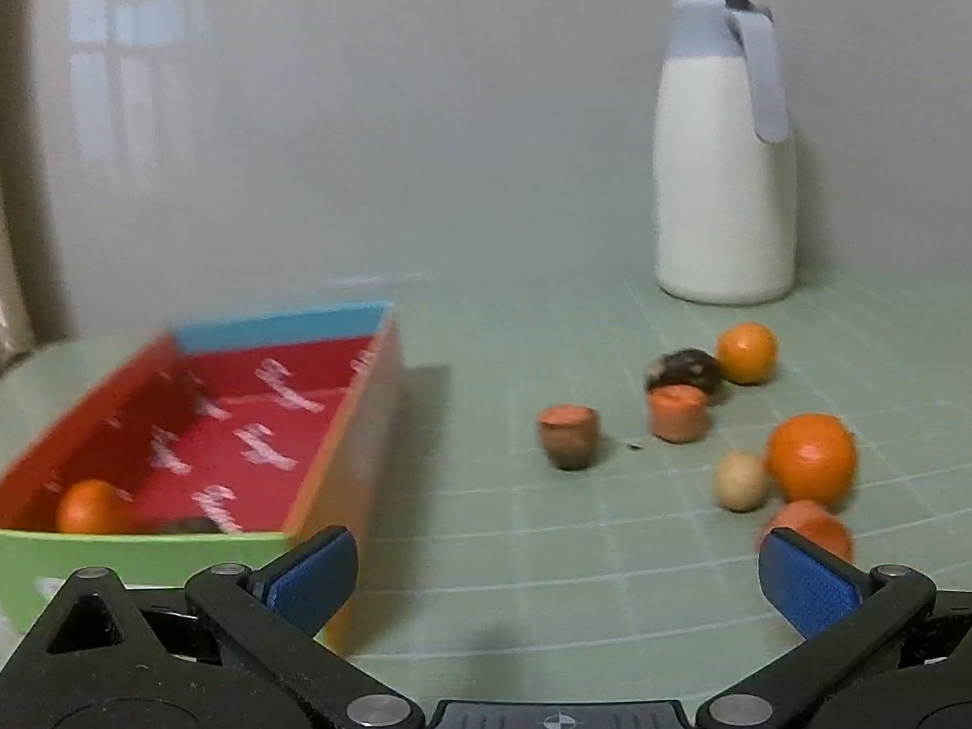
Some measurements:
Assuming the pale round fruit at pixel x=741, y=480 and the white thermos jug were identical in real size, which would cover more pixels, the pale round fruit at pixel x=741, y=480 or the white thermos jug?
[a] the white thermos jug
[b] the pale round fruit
b
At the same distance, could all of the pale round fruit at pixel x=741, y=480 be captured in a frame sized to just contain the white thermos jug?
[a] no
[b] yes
b
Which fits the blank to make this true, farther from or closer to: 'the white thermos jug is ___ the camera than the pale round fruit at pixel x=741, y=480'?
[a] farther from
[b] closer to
a
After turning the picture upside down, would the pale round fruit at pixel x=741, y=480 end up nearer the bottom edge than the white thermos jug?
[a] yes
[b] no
b
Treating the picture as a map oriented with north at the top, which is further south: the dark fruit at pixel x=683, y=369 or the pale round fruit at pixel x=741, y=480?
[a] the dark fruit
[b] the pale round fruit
b
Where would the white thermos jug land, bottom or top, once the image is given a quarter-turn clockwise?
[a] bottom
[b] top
a
